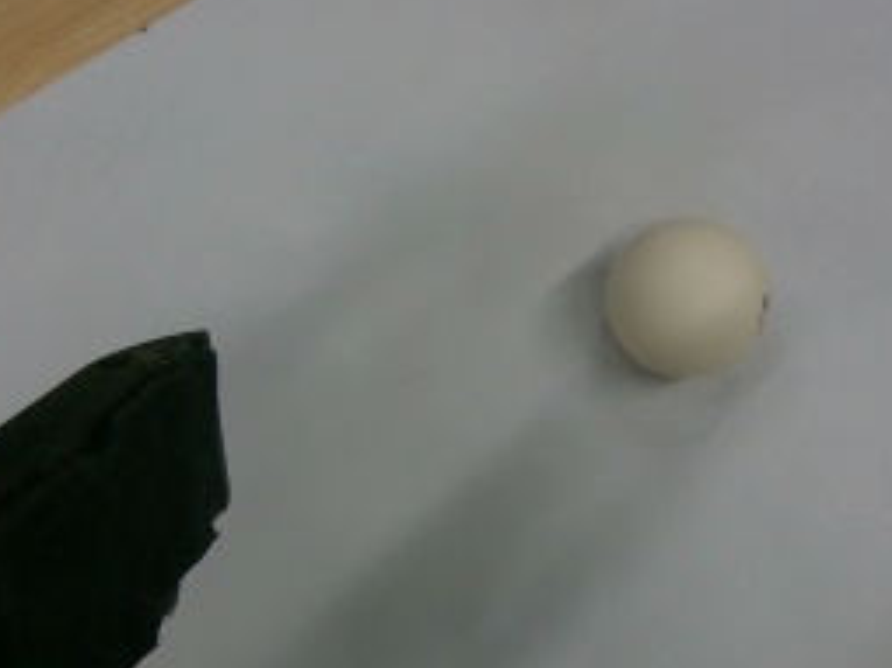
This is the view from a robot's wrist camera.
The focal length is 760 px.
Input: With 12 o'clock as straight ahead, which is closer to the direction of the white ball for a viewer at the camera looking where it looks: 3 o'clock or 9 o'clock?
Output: 3 o'clock.
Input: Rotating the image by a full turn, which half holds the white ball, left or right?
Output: Right.
